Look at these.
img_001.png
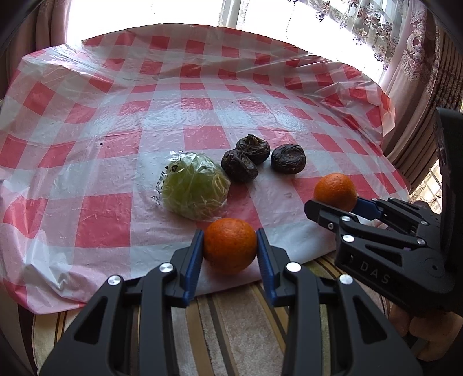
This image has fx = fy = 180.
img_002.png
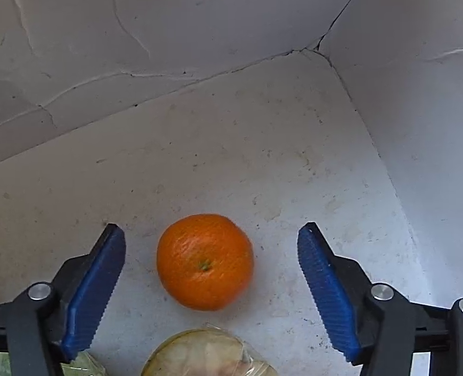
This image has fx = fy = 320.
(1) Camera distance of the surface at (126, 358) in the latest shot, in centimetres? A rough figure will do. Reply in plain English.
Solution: Measured from the camera, the surface at (126, 358) in the latest shot is 14 cm away.
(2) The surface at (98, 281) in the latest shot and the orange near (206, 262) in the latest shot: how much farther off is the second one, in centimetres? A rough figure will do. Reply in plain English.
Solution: The difference in camera distance, the orange near (206, 262) in the latest shot minus the surface at (98, 281) in the latest shot, is 3 cm.
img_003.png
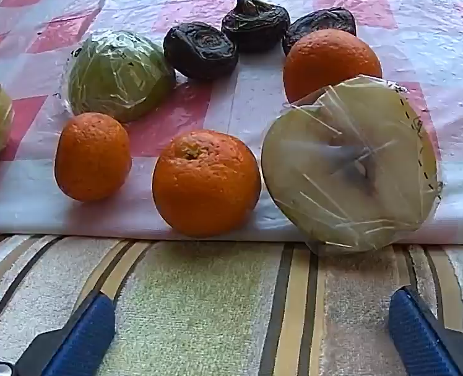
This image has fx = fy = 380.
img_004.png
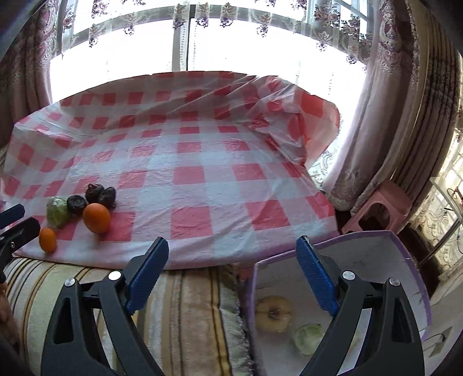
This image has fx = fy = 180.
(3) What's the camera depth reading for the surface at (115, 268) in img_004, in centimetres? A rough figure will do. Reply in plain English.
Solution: The surface at (115, 268) in img_004 appears at a camera distance of 17 cm.
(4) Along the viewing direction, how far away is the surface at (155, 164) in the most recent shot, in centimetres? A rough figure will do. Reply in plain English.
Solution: Looking through the camera, the surface at (155, 164) in the most recent shot is about 34 cm away.
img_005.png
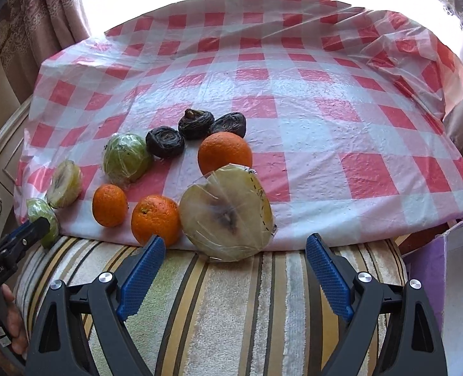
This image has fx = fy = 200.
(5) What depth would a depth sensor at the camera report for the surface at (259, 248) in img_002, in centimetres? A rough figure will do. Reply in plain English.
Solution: The z-distance from the camera to the surface at (259, 248) in img_002 is 15 cm.
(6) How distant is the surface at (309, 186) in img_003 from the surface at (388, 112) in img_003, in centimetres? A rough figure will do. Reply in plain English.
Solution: The surface at (309, 186) in img_003 lies at a distance from the surface at (388, 112) in img_003 of about 4 cm.
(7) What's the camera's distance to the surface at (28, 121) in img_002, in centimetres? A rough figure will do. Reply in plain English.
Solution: The distance from the camera to the surface at (28, 121) in img_002 comes out to 12 cm.
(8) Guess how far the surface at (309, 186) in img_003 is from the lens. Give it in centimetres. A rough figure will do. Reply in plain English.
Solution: The range from the camera to the surface at (309, 186) in img_003 is 13 cm.
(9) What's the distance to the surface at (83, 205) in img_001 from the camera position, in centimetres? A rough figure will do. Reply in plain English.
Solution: The range from the camera to the surface at (83, 205) in img_001 is 13 cm.
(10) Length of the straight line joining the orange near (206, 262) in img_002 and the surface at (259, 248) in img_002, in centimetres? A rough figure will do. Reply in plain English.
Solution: Taking depth into account, the orange near (206, 262) in img_002 and the surface at (259, 248) in img_002 are 4 cm apart.
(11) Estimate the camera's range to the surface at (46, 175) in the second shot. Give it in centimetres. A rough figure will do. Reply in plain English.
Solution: The distance from the camera to the surface at (46, 175) in the second shot is 14 cm.
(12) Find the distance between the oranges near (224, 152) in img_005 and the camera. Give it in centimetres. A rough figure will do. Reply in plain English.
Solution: The estimated depth of the oranges near (224, 152) in img_005 from the camera is 14 cm.
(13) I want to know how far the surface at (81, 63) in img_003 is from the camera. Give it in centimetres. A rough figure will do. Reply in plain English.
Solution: The camera depth at the surface at (81, 63) in img_003 is 18 cm.
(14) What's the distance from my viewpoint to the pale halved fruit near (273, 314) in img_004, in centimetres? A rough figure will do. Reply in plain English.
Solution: Seen from the camera, the pale halved fruit near (273, 314) in img_004 lies at a depth of 21 cm.
